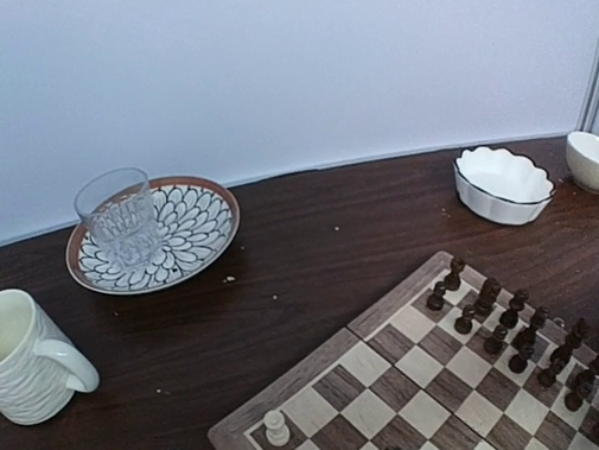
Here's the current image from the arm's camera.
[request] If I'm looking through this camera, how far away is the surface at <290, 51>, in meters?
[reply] ~0.495 meters
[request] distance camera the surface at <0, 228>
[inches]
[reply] ~19.7 inches
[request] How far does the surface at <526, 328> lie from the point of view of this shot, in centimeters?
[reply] ~31.1 centimeters
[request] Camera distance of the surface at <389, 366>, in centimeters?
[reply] ~29.4 centimeters
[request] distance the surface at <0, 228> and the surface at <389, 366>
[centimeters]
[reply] ~58.4 centimeters
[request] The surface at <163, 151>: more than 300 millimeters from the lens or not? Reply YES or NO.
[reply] YES
